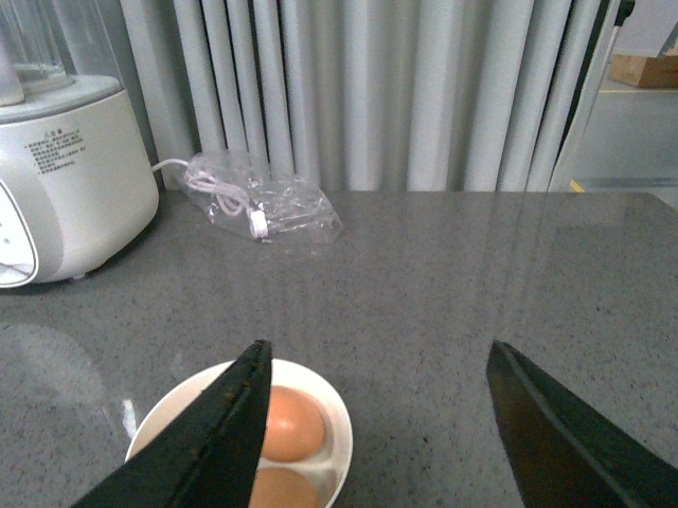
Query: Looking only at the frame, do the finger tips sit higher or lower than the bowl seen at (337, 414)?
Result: higher
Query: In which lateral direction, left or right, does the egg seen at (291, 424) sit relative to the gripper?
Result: left
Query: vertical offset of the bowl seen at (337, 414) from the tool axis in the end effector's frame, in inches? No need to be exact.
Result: 5 in down
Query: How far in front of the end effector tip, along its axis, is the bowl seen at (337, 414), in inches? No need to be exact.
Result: 3 in
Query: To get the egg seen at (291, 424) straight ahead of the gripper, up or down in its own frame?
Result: down
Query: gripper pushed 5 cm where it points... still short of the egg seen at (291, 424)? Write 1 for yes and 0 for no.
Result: 1
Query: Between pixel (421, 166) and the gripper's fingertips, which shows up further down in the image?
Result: the gripper's fingertips
